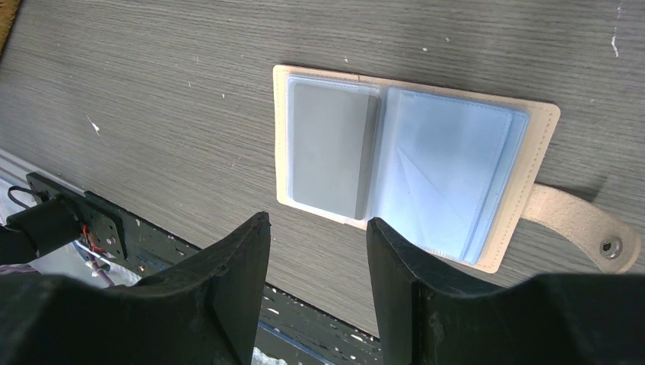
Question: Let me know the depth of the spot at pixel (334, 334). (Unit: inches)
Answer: 12.0 inches

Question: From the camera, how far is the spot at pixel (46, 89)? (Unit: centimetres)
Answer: 36.6 centimetres

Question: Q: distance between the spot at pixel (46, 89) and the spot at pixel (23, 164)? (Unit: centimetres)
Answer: 19.3 centimetres

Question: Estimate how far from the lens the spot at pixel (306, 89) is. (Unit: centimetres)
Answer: 20.3 centimetres

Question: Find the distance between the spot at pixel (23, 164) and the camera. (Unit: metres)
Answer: 0.482 metres

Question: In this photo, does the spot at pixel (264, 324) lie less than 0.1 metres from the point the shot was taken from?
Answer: no

